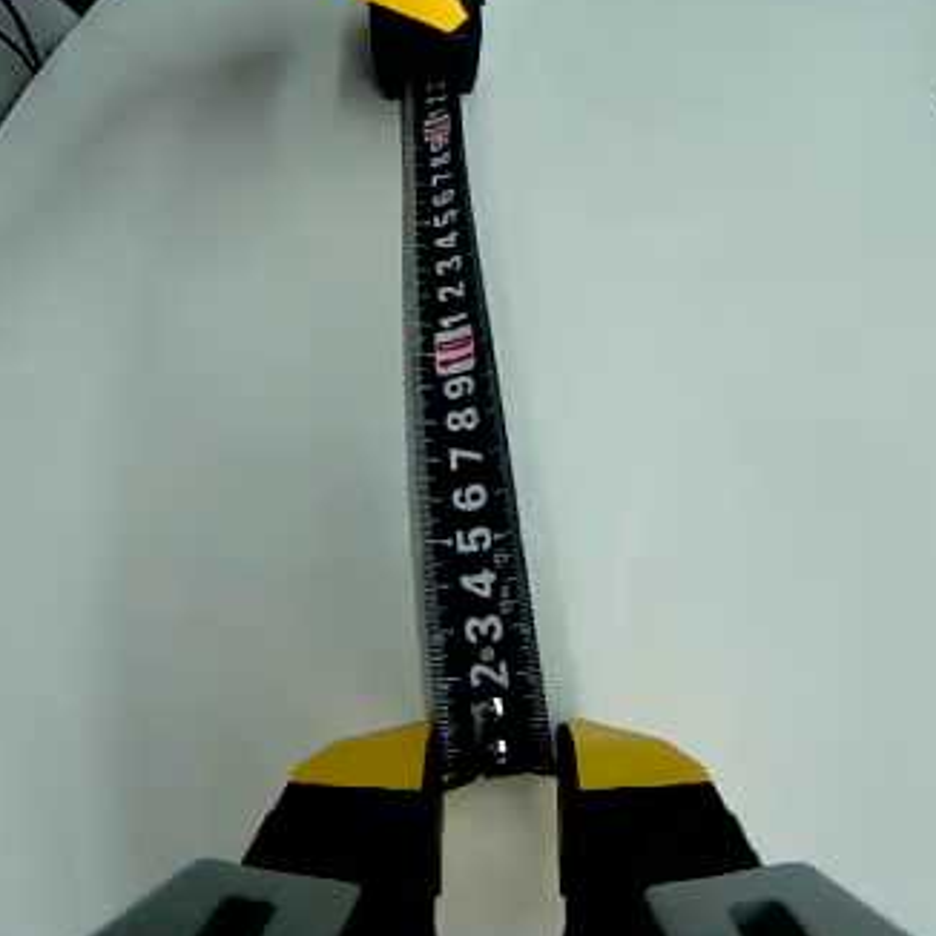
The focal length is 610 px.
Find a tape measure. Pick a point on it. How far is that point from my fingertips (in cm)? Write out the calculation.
Where the fingertips would meet: at (522, 717), depth: about 12.5 cm
Tape measure: at (489, 719), depth: about 11.2 cm
Forward = object depth - fingertip depth = 11.2 - 12.5 = -1.3 cm
Right of the fingertips: about -0.7 cm
Down from the fingertips: about -0.6 cm
Straight-line distance = sqrt(forward^2 + right^2 + down^2) = sqrt((-1.3)^2 + (-0.7)^2 + (-0.6)^2) = 1.6 cm
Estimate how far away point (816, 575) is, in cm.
14.2
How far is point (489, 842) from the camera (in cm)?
11.7
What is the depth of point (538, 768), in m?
0.108
